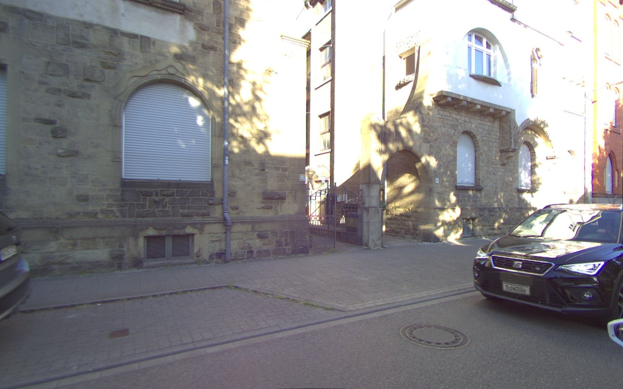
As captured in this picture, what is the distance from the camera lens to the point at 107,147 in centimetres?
635

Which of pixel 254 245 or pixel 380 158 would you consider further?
pixel 380 158

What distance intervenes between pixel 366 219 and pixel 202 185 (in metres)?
4.86

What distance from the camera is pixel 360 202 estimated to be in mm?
9790

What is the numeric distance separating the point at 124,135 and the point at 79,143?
0.80 meters

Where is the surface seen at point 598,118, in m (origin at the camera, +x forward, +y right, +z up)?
(17.71, 15.77, 4.19)

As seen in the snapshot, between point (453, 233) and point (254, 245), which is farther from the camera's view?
point (453, 233)

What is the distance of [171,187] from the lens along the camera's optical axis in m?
6.94

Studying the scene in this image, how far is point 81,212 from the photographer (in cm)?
612

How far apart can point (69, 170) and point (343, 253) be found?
20.8 feet

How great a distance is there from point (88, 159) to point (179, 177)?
169 cm

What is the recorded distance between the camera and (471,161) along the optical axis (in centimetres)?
1266

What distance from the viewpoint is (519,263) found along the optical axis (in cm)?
452

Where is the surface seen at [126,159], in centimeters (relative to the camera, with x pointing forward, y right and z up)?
(665, -390, 74)

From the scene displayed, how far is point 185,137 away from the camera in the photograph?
724cm

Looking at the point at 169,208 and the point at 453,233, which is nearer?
the point at 169,208

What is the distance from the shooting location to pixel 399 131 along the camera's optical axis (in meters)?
10.4

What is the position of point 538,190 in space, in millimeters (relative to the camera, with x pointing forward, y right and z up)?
(14897, 10475, 279)

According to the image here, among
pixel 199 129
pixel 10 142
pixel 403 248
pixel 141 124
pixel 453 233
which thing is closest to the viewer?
pixel 10 142

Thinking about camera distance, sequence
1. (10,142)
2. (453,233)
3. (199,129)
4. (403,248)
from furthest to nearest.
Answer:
1. (453,233)
2. (403,248)
3. (199,129)
4. (10,142)

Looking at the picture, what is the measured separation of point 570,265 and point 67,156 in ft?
27.0

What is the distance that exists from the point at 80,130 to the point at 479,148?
41.7ft

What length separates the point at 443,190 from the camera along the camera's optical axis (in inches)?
450
